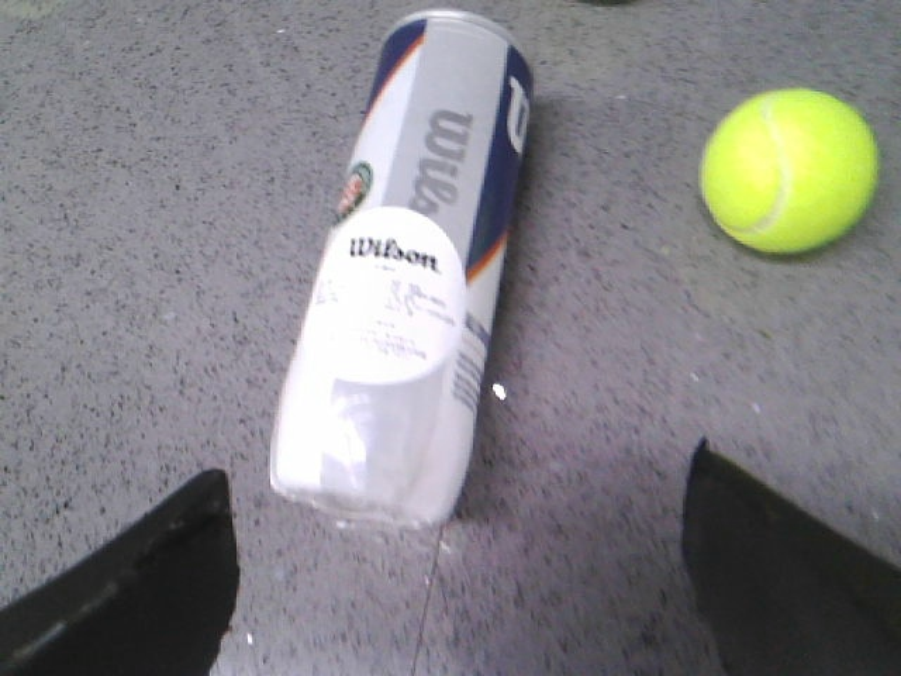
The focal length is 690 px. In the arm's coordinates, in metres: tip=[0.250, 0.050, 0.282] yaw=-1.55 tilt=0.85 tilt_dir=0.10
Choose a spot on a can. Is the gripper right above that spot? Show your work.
Can: pixel (383, 383)
Spot straight below the gripper: (504, 612)
Gap right in the image ≈ -0.036 m
Gap up in the image ≈ 0.067 m
Image right, in the arm's axes = (cos(yaw), sin(yaw)) = (cos(-1.55), sin(-1.55)) = (0.021, -1.000)
Image up, in the arm's axes = (-sin(yaw), cos(yaw)) = (1.000, 0.021)
Move = gap right · image right + gap up · image up = -0.036 · (0.021, -1.000) + 0.067 · (1.000, 0.021) = (0.066, 0.037) m
New position = tip + move = (0.250, 0.050) + (0.066, 0.037) = (0.316, 0.087) m
Length of the move = √(0.066² + 0.037²) = 0.076 m
Lined up (within 0.02 m)? 0.076 ≥ 0.02, so no
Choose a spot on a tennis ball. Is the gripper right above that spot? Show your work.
Tennis ball: pixel (790, 165)
Spot straight below the gripper: (504, 612)
Gap right in the image ≈ 0.122 m
Gap up in the image ≈ 0.155 m
Image right, in the arm's axes = (cos(yaw), sin(yaw)) = (cos(-1.55), sin(-1.55)) = (0.021, -1.000)
Image up, in the arm's axes = (-sin(yaw), cos(yaw)) = (1.000, 0.021)
Move = gap right · image right + gap up · image up = 0.122 · (0.021, -1.000) + 0.155 · (1.000, 0.021) = (0.158, -0.119) m
New position = tip + move = (0.250, 0.050) + (0.158, -0.119) = (0.408, -0.069) m
Length of the move = √(0.158² + (-0.119)²) = 0.198 m
Lined up (within 0.02 m)? 0.198 ≥ 0.02, so no
